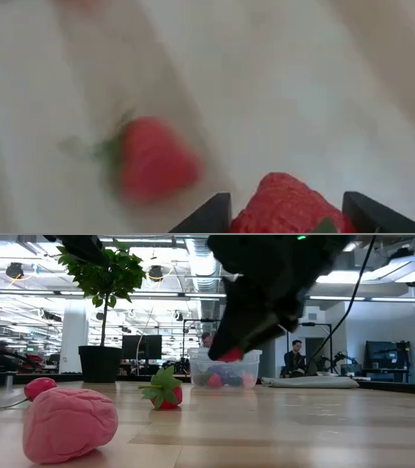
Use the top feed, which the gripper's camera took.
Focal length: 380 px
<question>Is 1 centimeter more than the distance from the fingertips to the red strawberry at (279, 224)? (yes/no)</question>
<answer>no</answer>
